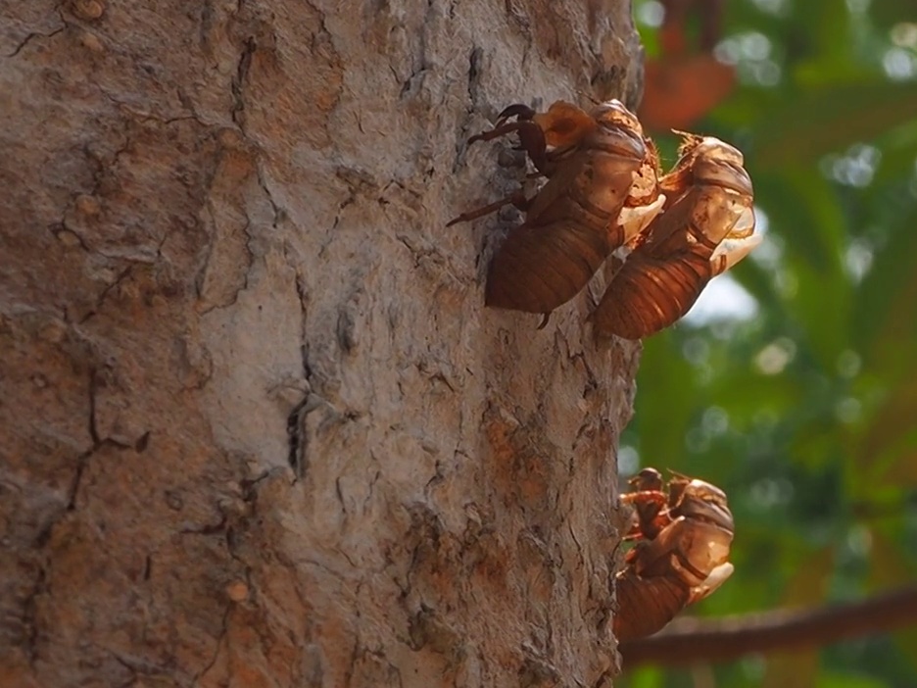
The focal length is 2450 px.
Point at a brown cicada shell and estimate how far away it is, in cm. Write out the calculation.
Location: (569, 201)
Edges: (519, 309), (617, 101)
Size in pixels = sqrt((617 - 519)**2 + (309 - 101)**2) = 230 px
Real size ~ 3.1 cm
Distance = focal length * real size / size in pixels = 2450 * 3.1 / 230 = 33.0 cm
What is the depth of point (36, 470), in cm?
28.5
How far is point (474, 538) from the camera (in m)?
0.32
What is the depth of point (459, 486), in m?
0.32
